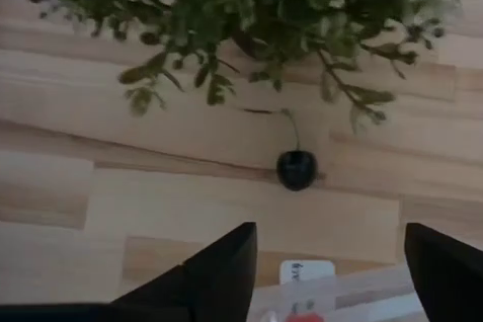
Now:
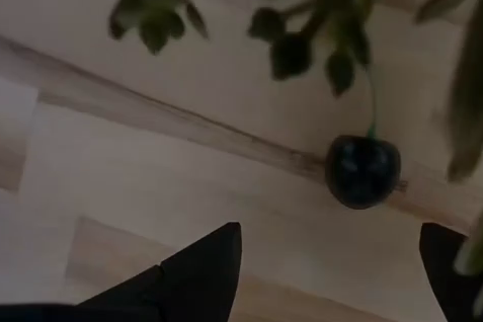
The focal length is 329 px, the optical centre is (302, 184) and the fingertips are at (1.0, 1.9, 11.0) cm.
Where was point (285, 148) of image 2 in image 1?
[251, 168]
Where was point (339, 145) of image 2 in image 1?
[282, 157]
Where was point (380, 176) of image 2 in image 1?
[307, 169]
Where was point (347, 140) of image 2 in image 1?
[286, 153]
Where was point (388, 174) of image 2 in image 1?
[311, 167]
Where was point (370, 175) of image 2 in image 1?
[301, 169]
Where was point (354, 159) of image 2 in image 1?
[291, 162]
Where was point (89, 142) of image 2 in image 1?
[130, 187]
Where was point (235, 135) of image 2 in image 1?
[220, 166]
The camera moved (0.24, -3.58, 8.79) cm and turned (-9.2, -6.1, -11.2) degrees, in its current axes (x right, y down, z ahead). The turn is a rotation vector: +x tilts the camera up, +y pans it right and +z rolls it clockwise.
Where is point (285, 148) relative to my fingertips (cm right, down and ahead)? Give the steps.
Same point in image 1: (251, 168)
Lens distortion: small
Corrected for the turn = (251, 168) rotated by (9.2, 6.1, 11.2) degrees = (295, 109)
Parallax in y = 109 - 148 = -39 px
Pixels from centre = 109 - 184 = -75 px
Depth = (focal length * move down - pixels from centre * move ahead) / parallax = (329 * (-3.58) - (-75) * 8.79) / (-39) = (-1177.82 - (-659.25)) / (-39) = -518.57 / (-39) = 13.3 cm
Right of the camera = (x - centre x) * depth / focal length = (285 - 302) * 13.3 / 329 = -0.7 cm
Down from the camera = (y - centre y) * depth / focal length = (148 - 184) * 13.3 / 329 = -1.5 cm
From the fingertips = (right, down, depth) - fingertips = (-0.7, -1.5, 13.3) - (1.0, 1.9, 11.0) = (-1.7, -3.4, 2.3) cm
Would the fingertips close on that exact spot? no
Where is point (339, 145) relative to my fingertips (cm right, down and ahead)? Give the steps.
Same point in image 1: (282, 157)
Lens distortion: small
Corrected for the turn = (282, 157) rotated by (9.2, 6.1, 11.2) degrees = (328, 103)
Parallax in y = 103 - 145 = -42 px
Pixels from centre = 103 - 184 = -81 px
Depth = (focal length * move down - pixels from centre * move ahead) / parallax = (329 * (-3.58) - (-81) * 8.79) / (-42) = (-1177.82 - (-711.99)) / (-42) = -465.83 / (-42) = 11.1 cm
Right of the camera = (x - centre x) * depth / focal length = (339 - 302) * 11.1 / 329 = 1.2 cm
Down from the camera = (y - centre y) * depth / focal length = (145 - 184) * 11.1 / 329 = -1.3 cm
From the fingertips = (right, down, depth) - fingertips = (1.2, -1.3, 11.1) - (1.0, 1.9, 11.0) = (0.2, -3.2, 0.1) cm
Would the fingertips close on that exact spot? no
